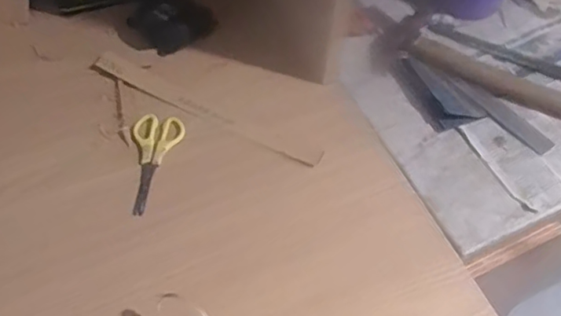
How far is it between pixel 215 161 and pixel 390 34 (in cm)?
29.3

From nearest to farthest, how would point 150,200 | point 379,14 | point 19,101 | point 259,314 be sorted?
point 259,314
point 150,200
point 19,101
point 379,14

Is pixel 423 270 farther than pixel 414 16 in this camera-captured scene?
No

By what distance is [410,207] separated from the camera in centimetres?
60.3

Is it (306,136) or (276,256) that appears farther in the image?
(306,136)

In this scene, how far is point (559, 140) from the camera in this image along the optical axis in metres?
0.648

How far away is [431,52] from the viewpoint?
705mm

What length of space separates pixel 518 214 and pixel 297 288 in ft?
0.822

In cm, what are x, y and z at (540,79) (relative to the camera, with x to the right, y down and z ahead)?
(32.3, -9.8, 69.3)

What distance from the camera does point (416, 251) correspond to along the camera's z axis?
0.579 m

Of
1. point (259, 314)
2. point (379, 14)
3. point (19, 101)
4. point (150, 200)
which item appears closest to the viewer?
point (259, 314)

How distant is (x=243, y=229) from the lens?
591 mm

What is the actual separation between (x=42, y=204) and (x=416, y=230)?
0.400m

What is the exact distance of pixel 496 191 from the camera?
0.616 metres

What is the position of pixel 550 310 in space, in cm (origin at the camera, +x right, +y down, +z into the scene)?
(69.9, 39.4, 144.9)

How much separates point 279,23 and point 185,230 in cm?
29.4

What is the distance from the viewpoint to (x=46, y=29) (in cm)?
73.3

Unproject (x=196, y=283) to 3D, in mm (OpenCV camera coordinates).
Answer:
(-83, 124, 554)

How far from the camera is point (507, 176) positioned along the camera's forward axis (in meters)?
0.625

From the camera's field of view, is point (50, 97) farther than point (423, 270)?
Yes

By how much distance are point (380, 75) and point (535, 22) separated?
0.234 m

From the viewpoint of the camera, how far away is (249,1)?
0.724m

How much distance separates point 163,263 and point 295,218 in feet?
0.473
